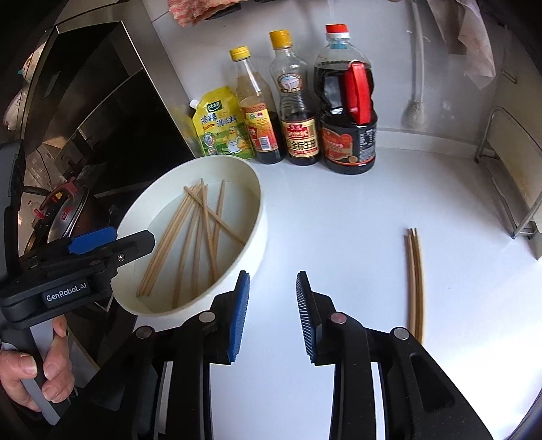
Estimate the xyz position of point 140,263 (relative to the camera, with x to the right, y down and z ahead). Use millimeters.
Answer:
(-241, 60, 325)

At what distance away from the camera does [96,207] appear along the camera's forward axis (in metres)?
0.338

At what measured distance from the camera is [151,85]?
0.276 metres

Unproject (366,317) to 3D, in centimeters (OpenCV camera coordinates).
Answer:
(11.2, 10.4, 21.5)

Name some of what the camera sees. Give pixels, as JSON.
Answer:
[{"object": "round cream bowl", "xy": [257, 217]}]

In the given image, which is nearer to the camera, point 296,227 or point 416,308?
point 416,308

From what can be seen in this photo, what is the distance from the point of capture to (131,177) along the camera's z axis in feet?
1.736

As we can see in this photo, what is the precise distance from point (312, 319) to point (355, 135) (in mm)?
295

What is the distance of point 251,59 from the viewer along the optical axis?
0.953 feet

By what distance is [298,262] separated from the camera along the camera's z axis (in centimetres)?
28.1

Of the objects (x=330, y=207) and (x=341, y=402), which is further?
(x=330, y=207)

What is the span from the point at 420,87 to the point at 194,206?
1.597ft

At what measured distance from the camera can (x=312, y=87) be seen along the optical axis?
0.283 m

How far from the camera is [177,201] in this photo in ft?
1.288

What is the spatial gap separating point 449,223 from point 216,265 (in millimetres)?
366

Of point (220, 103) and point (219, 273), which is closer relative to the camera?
point (219, 273)

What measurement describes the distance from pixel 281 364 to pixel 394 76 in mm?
489

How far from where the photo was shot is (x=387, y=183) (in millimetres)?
319
